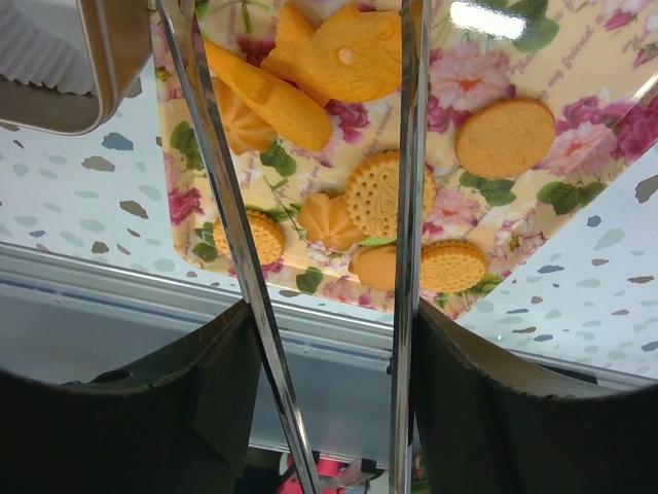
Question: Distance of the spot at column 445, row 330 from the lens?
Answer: about 10.4 cm

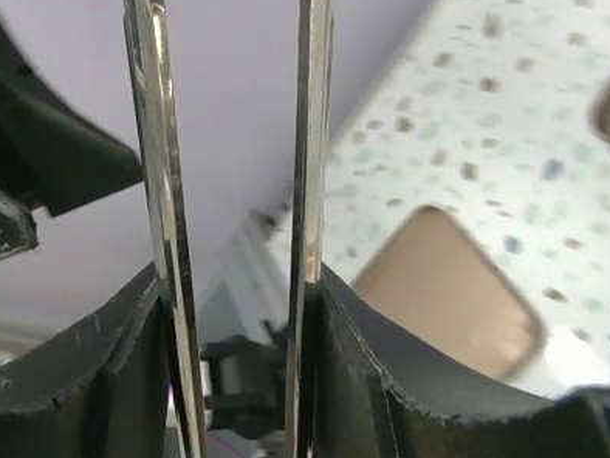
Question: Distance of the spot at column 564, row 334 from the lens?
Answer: about 50.4 cm

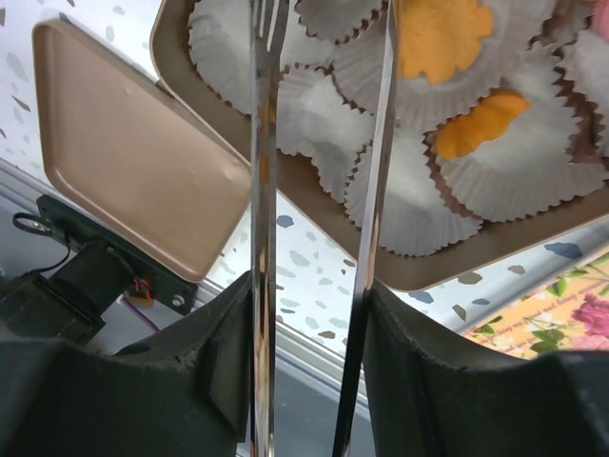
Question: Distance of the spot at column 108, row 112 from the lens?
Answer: about 28.7 cm

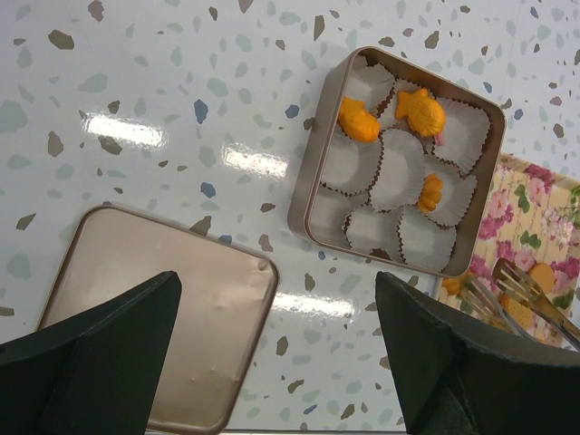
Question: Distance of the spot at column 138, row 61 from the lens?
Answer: about 30.9 cm

